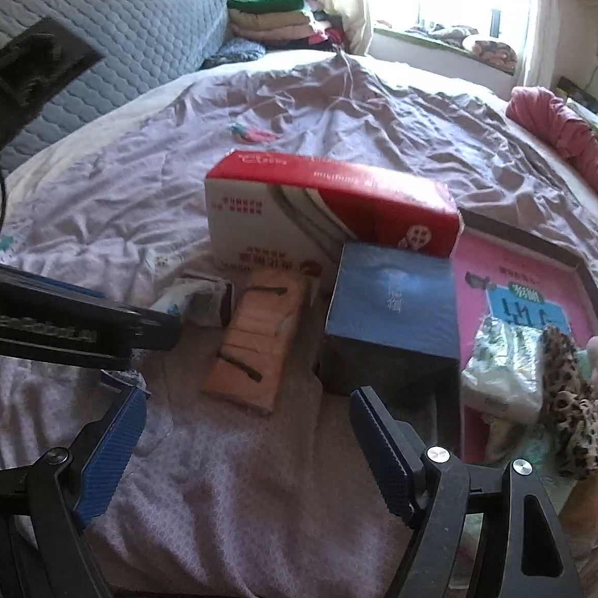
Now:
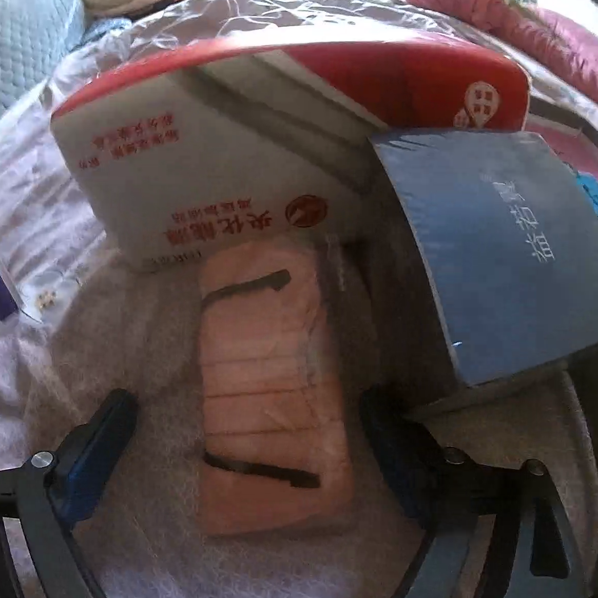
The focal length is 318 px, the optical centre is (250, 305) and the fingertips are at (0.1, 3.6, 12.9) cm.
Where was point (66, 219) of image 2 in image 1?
[182, 220]
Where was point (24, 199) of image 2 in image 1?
[154, 193]
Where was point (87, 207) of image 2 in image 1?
[197, 219]
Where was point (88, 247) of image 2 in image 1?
[192, 242]
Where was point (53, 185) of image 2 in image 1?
[177, 192]
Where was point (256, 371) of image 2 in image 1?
[255, 324]
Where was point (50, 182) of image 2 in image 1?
[175, 190]
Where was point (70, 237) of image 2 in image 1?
[183, 233]
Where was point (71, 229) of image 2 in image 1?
[185, 228]
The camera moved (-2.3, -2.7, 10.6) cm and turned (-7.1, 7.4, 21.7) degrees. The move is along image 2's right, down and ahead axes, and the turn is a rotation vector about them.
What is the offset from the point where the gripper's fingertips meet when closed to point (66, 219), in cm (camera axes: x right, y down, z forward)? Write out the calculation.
In image 1: (182, 220)
Lens distortion: too large to triangulate
Depth by eye ≈ 15.7 cm
Right of the camera ≈ -10.7 cm
Down from the camera ≈ -5.0 cm
From the fingertips = (right, down, depth) - fingertips = (-10.7, -5.0, 15.7) - (0.1, 3.6, 12.9) = (-10.8, -8.6, 2.8) cm
Between the fingers? no
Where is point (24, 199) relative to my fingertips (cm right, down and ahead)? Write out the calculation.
In image 1: (154, 193)
Lens distortion: too large to triangulate
Depth by eye ≈ 18.5 cm
Right of the camera ≈ -17.1 cm
Down from the camera ≈ -8.0 cm
From the fingertips = (right, down, depth) - fingertips = (-17.1, -8.0, 18.5) - (0.1, 3.6, 12.9) = (-17.2, -11.6, 5.6) cm
Between the fingers? no
